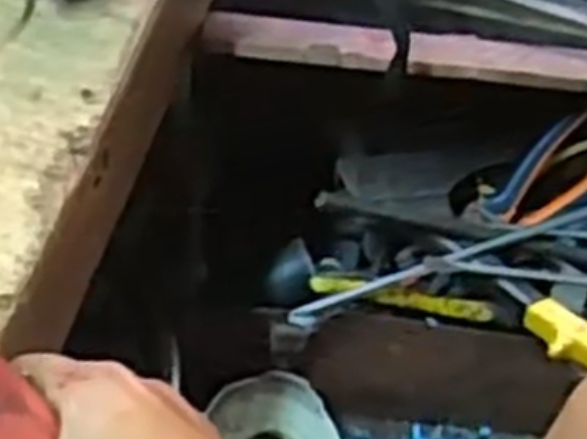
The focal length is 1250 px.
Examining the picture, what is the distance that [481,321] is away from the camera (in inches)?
30.44

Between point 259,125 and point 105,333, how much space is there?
0.588 feet

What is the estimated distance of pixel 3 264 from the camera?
53.1cm

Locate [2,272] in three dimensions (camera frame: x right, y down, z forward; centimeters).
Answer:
(-12.3, 2.2, 52.8)

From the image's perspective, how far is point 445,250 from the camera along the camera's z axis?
0.767 m

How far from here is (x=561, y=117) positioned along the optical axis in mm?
771

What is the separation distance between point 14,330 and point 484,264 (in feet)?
1.050

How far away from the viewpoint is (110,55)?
59.3cm

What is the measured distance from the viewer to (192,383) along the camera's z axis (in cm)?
77.2

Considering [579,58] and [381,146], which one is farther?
[381,146]

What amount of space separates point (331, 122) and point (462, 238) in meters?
0.129

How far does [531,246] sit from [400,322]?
96mm

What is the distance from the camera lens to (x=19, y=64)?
0.587 m

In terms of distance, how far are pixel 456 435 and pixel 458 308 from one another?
0.114 metres

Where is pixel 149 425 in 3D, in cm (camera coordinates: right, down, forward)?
(-4.6, 6.5, 40.2)

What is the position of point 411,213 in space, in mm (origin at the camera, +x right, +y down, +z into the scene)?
(72, -4, 773)

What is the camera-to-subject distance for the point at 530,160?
0.776 metres

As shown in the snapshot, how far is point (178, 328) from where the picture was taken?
77.5cm

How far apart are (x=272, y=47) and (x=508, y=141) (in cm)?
17.7
